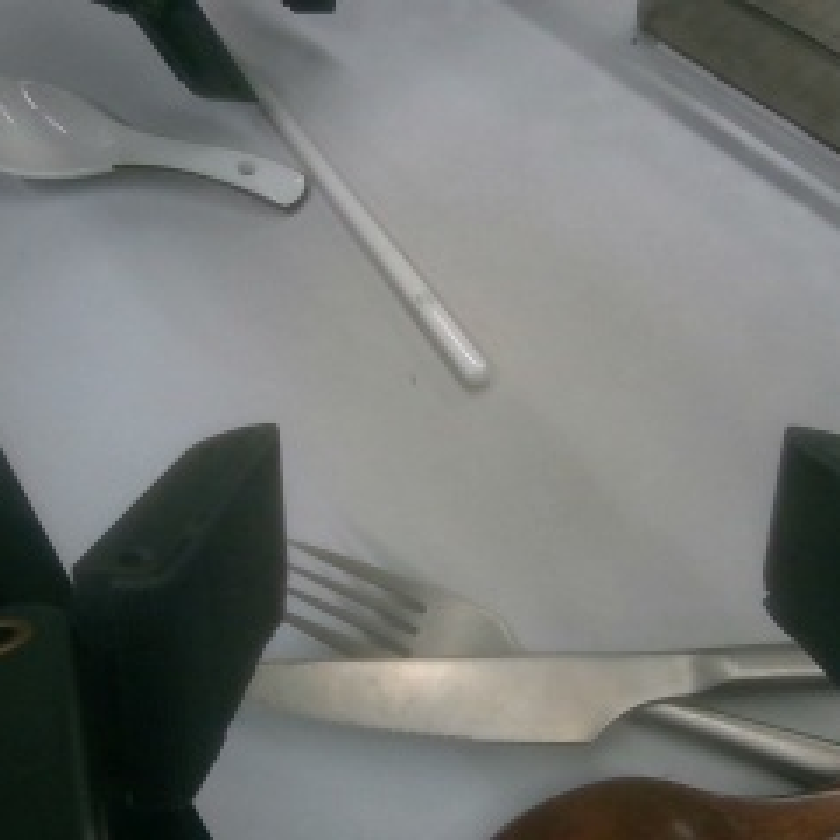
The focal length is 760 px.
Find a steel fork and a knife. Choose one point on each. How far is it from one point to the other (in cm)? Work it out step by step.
Steel fork: pixel (404, 617), depth ≈ 19.1 cm
Knife: pixel (488, 698), depth ≈ 17.6 cm
Gap across the image ≈ 2.5 cm
Depth gap = 19.1 − 17.6 = 1.5 cm
Total distance = √(gap across the image² + depth gap²) = √(2.5² + 1.5²) = 2.9 cm
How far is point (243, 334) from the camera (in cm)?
24.1
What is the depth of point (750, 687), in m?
0.175
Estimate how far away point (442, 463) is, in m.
0.214
